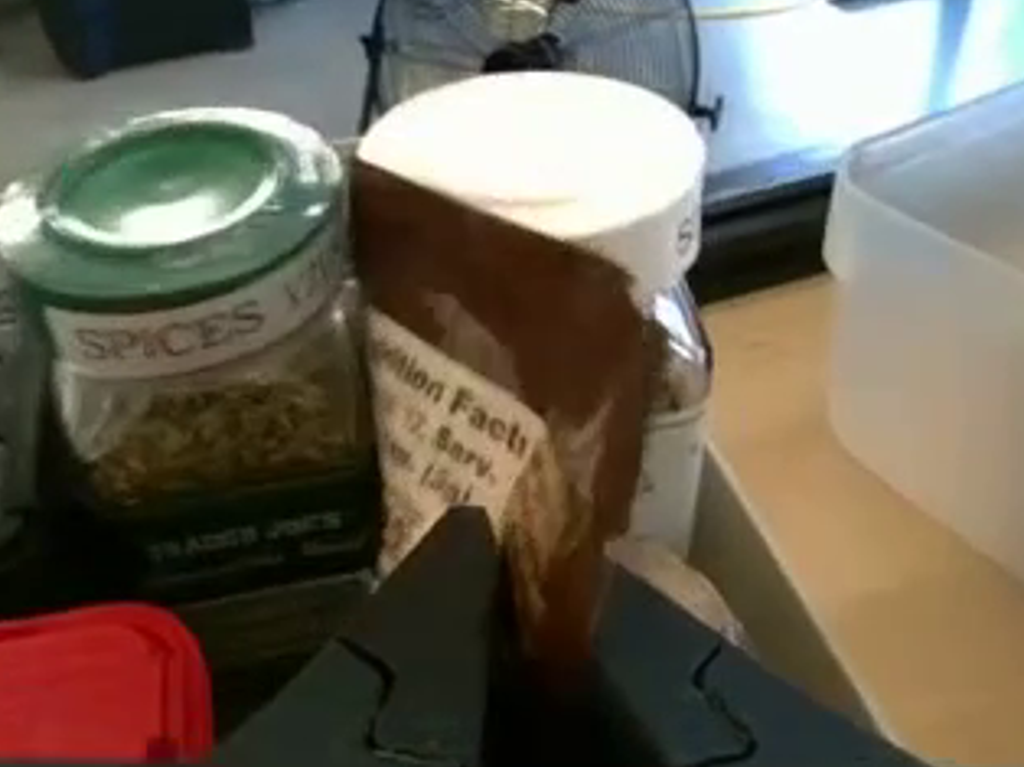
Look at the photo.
**Question:** Quick question, how long is the green-lidded jar in centimetres? Digits only.
**Answer:** 6.5

**Question:** need width of the green-lidded jar
(Unit: centimetres) Digits only.
**Answer:** 3.8

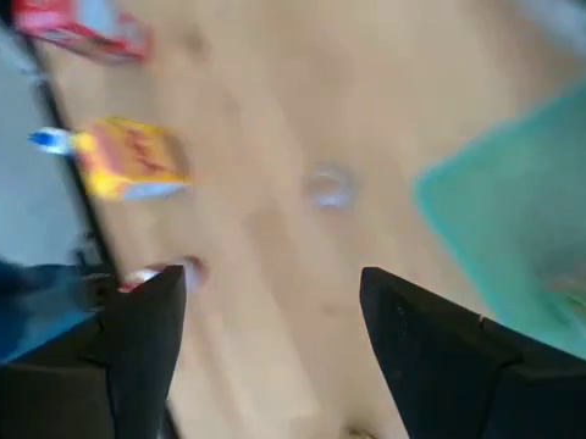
**Question:** need width of the yellow carton
(Unit: centimetres) Digits only.
**Answer:** 8.3

